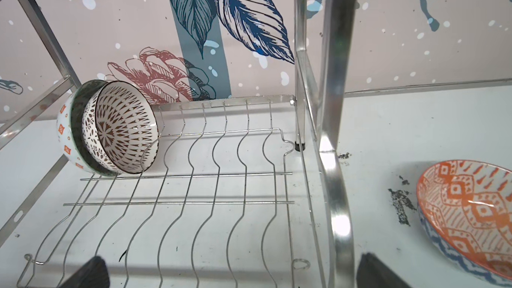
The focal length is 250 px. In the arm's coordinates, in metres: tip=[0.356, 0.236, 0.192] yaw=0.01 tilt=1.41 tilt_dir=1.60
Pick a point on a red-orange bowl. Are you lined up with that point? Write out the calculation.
Red-orange bowl: pixel (505, 225)
Going straight down, the gripper lands: below the picture
Gap right in the picture ≈ 0.257 m
Gap up in the picture ≈ 0.098 m
Picture right, in the arm's axes = (cos(yaw), sin(yaw)) = (cos(0.01), sin(0.01)) = (1.000, 0.010)
Picture up, in the arm's axes = (-sin(yaw), cos(yaw)) = (-0.010, 1.000)
Move = gap right * picture right + gap up * picture up = 0.257 * (1.000, 0.010) + 0.098 * (-0.010, 1.000) = (0.256, 0.101) m
Target = tip + move = (0.356, 0.236) + (0.256, 0.101) = (0.612, 0.337) m
Distance to move = sqrt(0.256^2 + 0.101^2) = 0.275 m
Lined up (within 0.02 m)? 0.275 >= 0.02, so no
